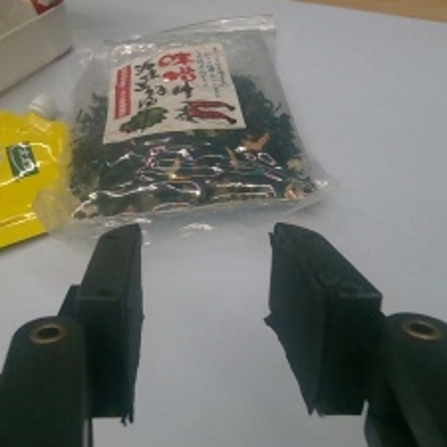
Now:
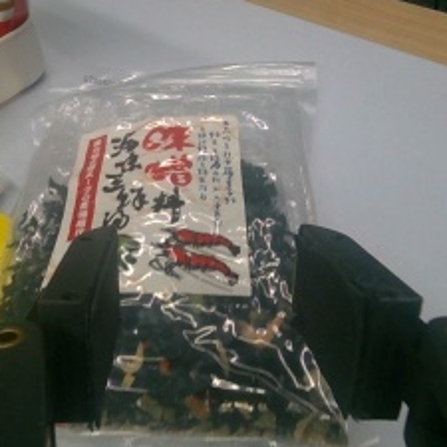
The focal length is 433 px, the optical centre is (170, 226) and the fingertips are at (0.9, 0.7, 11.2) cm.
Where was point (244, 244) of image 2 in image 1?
[237, 104]
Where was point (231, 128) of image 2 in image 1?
[219, 50]
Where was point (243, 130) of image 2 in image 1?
[227, 51]
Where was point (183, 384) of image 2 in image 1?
[209, 174]
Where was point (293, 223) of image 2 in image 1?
[269, 96]
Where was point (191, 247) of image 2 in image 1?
[202, 108]
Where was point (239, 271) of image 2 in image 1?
[236, 117]
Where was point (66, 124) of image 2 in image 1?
[98, 63]
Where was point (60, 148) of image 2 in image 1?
[96, 76]
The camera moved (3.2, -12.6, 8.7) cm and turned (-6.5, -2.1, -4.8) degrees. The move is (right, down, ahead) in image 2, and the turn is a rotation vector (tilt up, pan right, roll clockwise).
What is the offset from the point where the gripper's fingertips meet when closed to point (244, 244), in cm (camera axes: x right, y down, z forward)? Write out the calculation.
Same point in image 1: (237, 104)
Lens distortion: small
Without the rotation = (237, 104) rotated by (6.5, 2.1, 4.8) degrees = (269, 55)
Shift in y = 55 - 244 = -189 px
Pixels from centre = 55 - 226 = -171 px
Depth = (focal length × move down - pixels from centre × move ahead) / shift = (433 × (-12.6) - (-171) × 8.7) / (-189) = (-5455.8 - (-1487.7)) / (-189) = -3968.1 / (-189) = 21.0 cm
Right of the camera = (x - centre x) × depth / focal length = (244 - 170) × 21.0 / 433 = 3.6 cm
Down from the camera = (y - centre y) × depth / focal length = (244 - 226) × 21.0 / 433 = 0.9 cm
Offset = (right, down, depth) - fingertips = (3.6, 0.9, 21.0) - (0.9, 0.7, 11.2) = (2.7, 0.2, 9.8) cm
Between the fingers? no
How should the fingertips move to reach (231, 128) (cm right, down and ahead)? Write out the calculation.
Same point in image 1: (219, 50)
Lens distortion: small
Without the rotation = (219, 50) rotated by (6.5, 2.1, 4.8) degrees = (256, -6)
Shift in y = -6 - 128 = -134 px
Pixels from centre = -6 - 226 = -232 px
Depth = (focal length × move down - pixels from centre × move ahead) / shift = (433 × (-12.6) - (-232) × 8.7) / (-134) = (-5455.8 - (-2018.4)) / (-134) = -3437.4 / (-134) = 25.7 cm
Right of the camera = (x - centre x) × depth / focal length = (231 - 170) × 25.7 / 433 = 3.6 cm
Down from the camera = (y - centre y) × depth / focal length = (128 - 226) × 25.7 / 433 = -5.8 cm
Offset = (right, down, depth) - fingertips = (3.6, -5.8, 25.7) - (0.9, 0.7, 11.2) = (2.7, -6.5, 14.5) cm
Between the fingers? no
